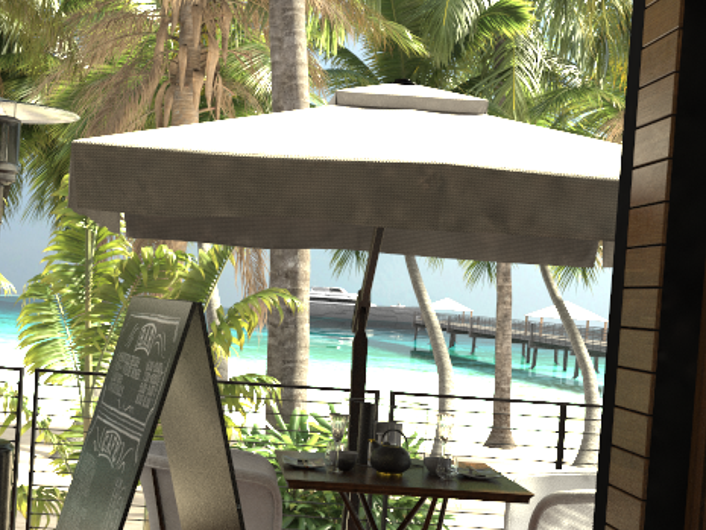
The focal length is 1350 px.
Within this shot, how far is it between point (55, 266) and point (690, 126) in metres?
9.64

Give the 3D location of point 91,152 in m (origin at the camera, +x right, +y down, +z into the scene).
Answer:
(-0.83, -0.36, 4.25)

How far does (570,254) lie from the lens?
683cm

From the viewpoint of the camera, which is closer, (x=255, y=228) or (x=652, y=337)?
(x=652, y=337)

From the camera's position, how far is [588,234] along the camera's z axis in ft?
14.4

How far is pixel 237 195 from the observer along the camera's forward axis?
429 cm

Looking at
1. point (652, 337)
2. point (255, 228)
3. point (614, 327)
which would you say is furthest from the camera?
point (255, 228)

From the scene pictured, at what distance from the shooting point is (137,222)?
662cm

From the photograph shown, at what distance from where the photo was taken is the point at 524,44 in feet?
112

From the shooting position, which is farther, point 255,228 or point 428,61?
point 428,61

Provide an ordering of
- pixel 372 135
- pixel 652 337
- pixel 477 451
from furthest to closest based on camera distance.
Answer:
pixel 477 451 → pixel 372 135 → pixel 652 337

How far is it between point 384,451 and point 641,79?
6.14ft

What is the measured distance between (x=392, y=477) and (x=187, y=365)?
163 centimetres

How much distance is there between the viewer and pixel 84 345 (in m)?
12.3

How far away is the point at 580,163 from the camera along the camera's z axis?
4.58m

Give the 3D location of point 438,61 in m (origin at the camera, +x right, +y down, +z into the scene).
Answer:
(1.94, -4.72, 32.07)

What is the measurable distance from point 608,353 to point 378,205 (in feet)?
2.77

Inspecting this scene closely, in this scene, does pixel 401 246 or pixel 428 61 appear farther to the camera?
pixel 428 61

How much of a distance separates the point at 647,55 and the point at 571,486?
2.30m

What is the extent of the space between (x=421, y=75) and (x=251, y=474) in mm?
29367

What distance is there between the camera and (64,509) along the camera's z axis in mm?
4149

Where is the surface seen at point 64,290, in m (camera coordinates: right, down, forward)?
(-2.71, 0.24, 12.50)

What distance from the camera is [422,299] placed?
100.0 ft
